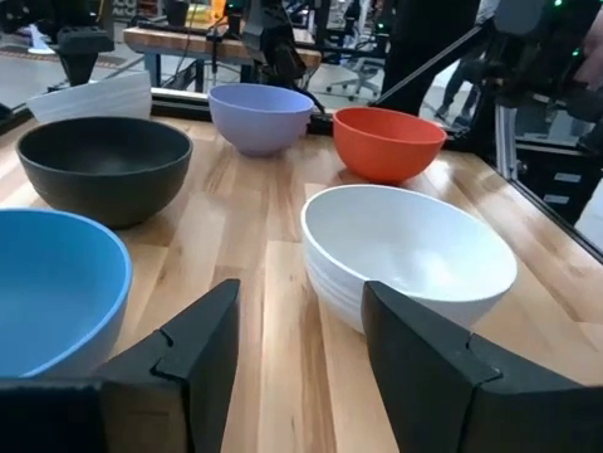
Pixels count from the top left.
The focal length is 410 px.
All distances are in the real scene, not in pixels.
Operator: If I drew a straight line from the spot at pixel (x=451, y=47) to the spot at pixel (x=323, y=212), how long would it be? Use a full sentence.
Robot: In the real scene, the spot at pixel (x=451, y=47) and the spot at pixel (x=323, y=212) are separated by 477 mm, point to point.
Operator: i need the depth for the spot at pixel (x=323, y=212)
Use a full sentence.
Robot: The z-distance from the camera to the spot at pixel (x=323, y=212) is 329 mm.
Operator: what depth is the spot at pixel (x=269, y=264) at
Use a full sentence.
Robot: The distance between the camera and the spot at pixel (x=269, y=264) comes out to 356 mm.
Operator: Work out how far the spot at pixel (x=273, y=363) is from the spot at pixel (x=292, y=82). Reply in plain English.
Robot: Straight-line distance, the spot at pixel (x=273, y=363) to the spot at pixel (x=292, y=82): 513 mm.
